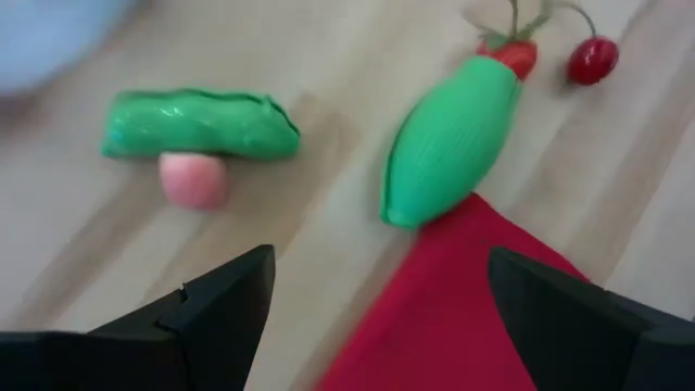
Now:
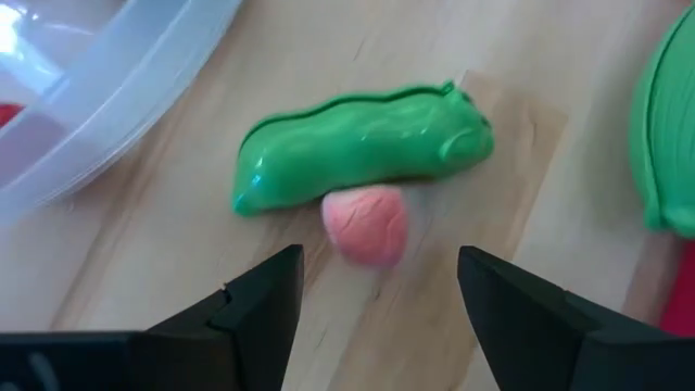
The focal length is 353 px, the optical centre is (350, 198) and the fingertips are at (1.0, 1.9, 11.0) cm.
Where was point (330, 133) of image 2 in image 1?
[174, 111]
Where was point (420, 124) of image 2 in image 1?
[239, 119]
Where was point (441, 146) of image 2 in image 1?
[245, 136]
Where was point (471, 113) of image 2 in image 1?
[278, 119]
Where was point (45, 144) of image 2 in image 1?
out of view
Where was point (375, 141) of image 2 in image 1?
[203, 124]
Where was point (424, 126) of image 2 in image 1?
[240, 121]
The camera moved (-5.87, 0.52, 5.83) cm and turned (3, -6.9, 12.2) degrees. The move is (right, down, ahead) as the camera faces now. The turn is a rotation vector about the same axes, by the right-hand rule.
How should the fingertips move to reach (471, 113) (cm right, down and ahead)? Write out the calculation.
Match in image 1: (278, 119)
Lens distortion: small
Without the rotation = (278, 119) rotated by (-3, 6.9, -12.2) degrees = (309, 151)
Disparity in x = 309 - 471 = -162 px
Pixels from centre = 309 - 350 = -41 px
Depth = (focal length · move right - pixels from centre · move ahead) / disparity = (353 · (-5.87) - (-41) · 5.83) / (-162) = (-2072.11 - (-239.03)) / (-162) = -1833.08 / (-162) = 11.3 cm
Right of the camera = (x - centre x) · depth / focal length = (471 - 350) · 11.3 / 353 = 3.9 cm
Down from the camera = (y - centre y) · depth / focal length = (113 - 198) · 11.3 / 353 = -2.7 cm
Offset = (right, down, depth) - fingertips = (3.9, -2.7, 11.3) - (1.0, 1.9, 11.0) = (2.9, -4.6, 0.3) cm
Would closing now pinch that exact spot? no
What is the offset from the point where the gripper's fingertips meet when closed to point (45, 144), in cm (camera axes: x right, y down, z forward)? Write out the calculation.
Match in image 1: out of view, so can't triangulate
Depth ≈ 9.3 cm
Right of the camera ≈ -8.2 cm
Down from the camera ≈ -1.4 cm
Offset = (right, down, depth) - fingertips = (-8.2, -1.4, 9.3) - (1.0, 1.9, 11.0) = (-9.2, -3.3, -1.7) cm
Would closing now pinch that exact spot? no
